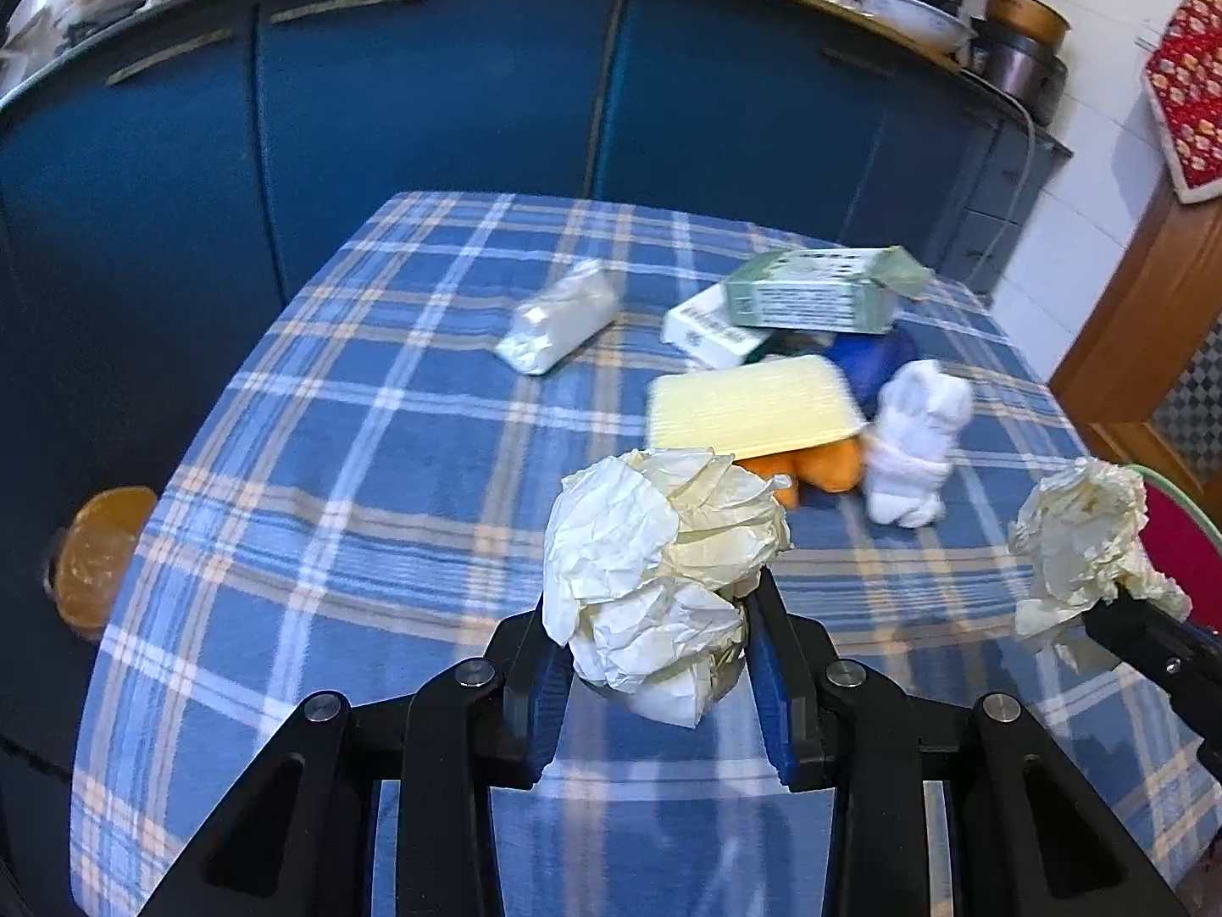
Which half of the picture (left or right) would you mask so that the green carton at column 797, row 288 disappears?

right

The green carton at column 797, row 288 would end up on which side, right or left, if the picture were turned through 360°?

right

